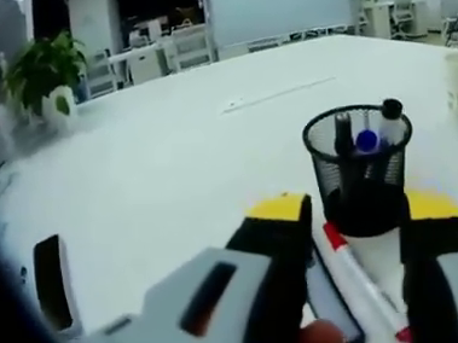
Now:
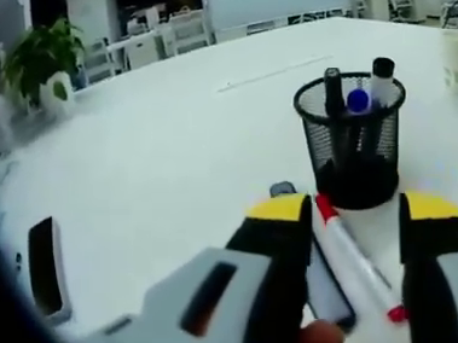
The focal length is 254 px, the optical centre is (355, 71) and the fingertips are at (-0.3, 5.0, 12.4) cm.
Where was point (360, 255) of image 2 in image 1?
[368, 280]
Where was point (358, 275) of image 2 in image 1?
[366, 300]
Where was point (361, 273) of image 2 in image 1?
[369, 297]
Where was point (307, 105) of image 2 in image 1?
[316, 141]
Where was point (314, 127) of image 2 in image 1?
[324, 163]
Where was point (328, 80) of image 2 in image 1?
[337, 121]
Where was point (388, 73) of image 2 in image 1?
[396, 114]
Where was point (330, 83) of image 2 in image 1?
[340, 125]
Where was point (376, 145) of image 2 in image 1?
[383, 176]
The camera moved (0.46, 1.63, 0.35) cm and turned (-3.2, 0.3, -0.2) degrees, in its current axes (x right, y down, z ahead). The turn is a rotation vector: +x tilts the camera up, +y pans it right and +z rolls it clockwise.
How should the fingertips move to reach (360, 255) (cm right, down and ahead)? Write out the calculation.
Same point in image 1: (368, 280)
Lens distortion: too large to triangulate
Depth by eye ≈ 14.3 cm
Right of the camera ≈ 0.4 cm
Down from the camera ≈ 12.8 cm
Offset = (right, down, depth) − fingertips = (0.4, 12.8, 14.3) − (-0.3, 5.0, 12.4) = (0.7, 7.8, 1.9) cm
Between the fingers? no
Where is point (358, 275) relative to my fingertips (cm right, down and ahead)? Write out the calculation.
Same point in image 1: (366, 300)
Lens distortion: too large to triangulate
Depth by eye ≈ 13.6 cm
Right of the camera ≈ 0.2 cm
Down from the camera ≈ 14.4 cm
Offset = (right, down, depth) − fingertips = (0.2, 14.4, 13.6) − (-0.3, 5.0, 12.4) = (0.5, 9.4, 1.2) cm
Between the fingers? no
